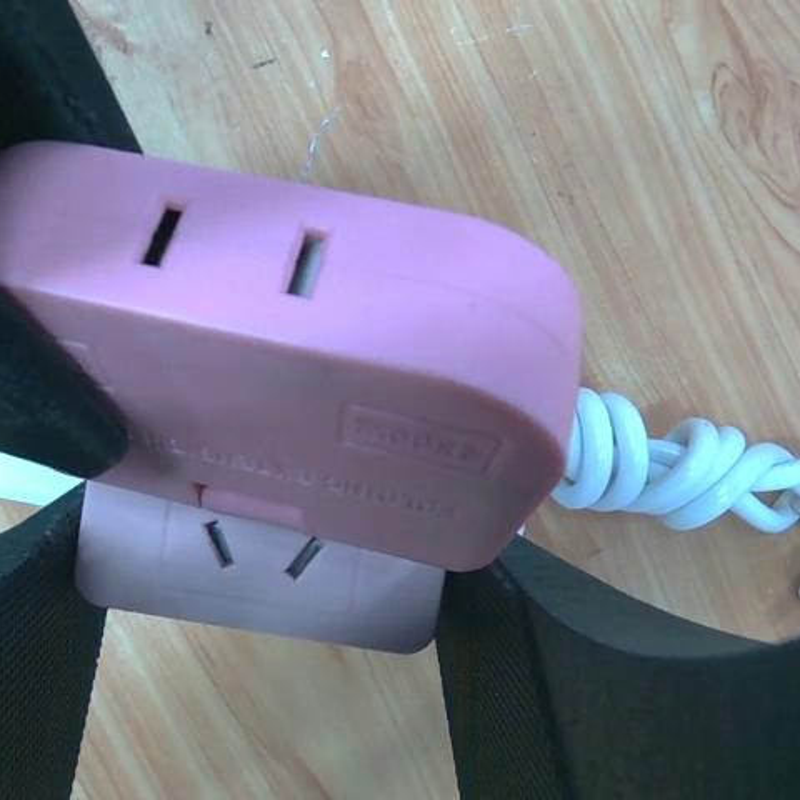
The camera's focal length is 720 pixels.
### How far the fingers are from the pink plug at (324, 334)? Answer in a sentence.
The gap from the gripper tips to the pink plug is around 96 millimeters.

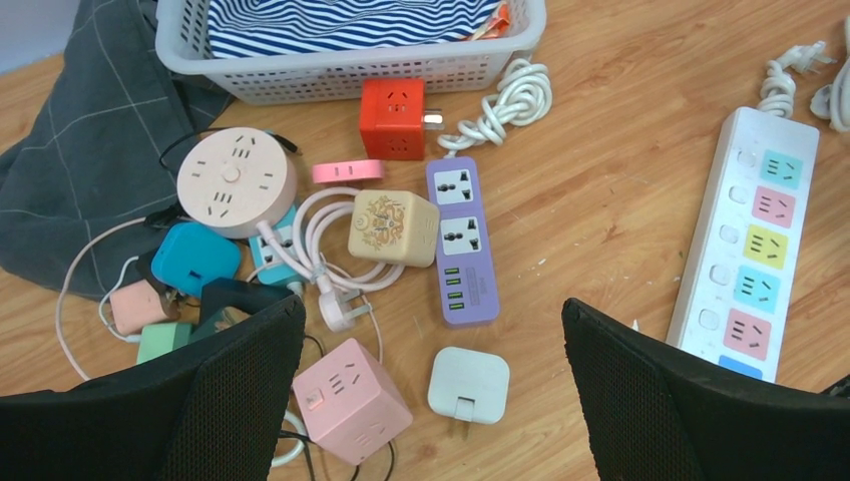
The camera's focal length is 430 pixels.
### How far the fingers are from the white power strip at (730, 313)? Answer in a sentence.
The gap from the gripper tips to the white power strip is around 330 millimeters.

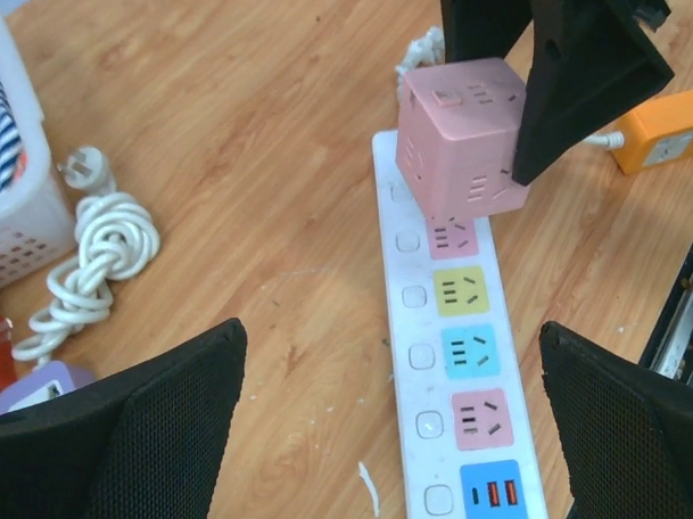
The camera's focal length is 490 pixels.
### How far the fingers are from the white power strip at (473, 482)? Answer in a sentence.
The gap from the gripper tips to the white power strip at (473, 482) is around 173 millimeters.

